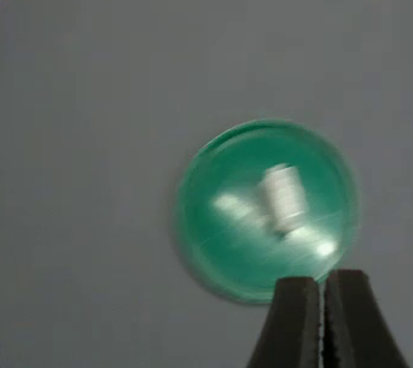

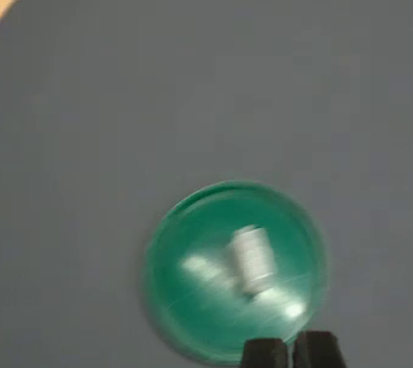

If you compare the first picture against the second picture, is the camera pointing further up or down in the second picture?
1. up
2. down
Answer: 1
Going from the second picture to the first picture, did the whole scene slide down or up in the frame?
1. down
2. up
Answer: 2
